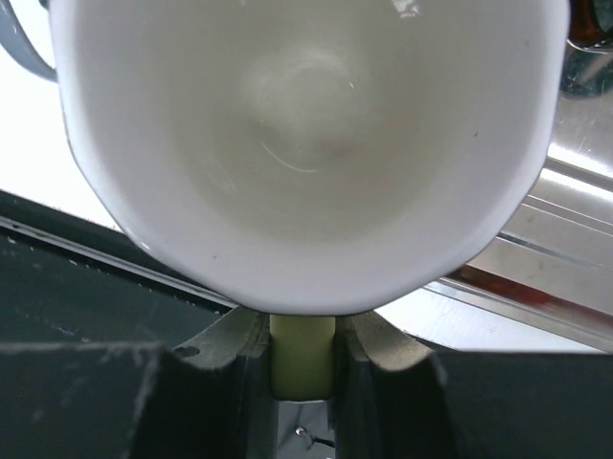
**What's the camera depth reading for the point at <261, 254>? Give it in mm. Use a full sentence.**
The camera is separated from the point at <261, 254> by 72 mm.

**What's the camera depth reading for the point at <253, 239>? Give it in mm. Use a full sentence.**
The camera is separated from the point at <253, 239> by 74 mm.

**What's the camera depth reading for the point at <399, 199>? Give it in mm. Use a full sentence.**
The camera is separated from the point at <399, 199> by 78 mm.

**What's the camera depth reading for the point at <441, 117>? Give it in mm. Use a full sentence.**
The camera is separated from the point at <441, 117> by 74 mm.

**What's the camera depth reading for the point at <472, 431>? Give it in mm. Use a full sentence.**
The camera is separated from the point at <472, 431> by 29 mm.

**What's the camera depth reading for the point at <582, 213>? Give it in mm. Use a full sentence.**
The camera is separated from the point at <582, 213> by 196 mm.

